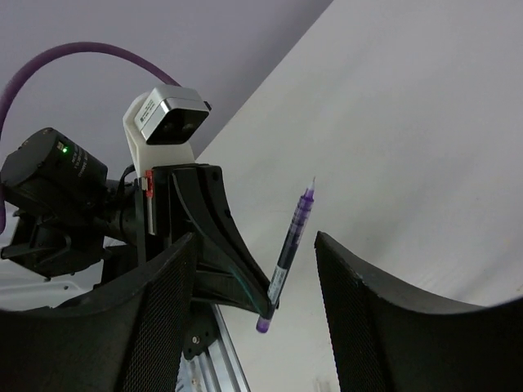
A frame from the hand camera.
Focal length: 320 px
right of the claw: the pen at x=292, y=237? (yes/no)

Yes.

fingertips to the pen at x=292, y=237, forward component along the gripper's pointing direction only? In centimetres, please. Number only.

3.2

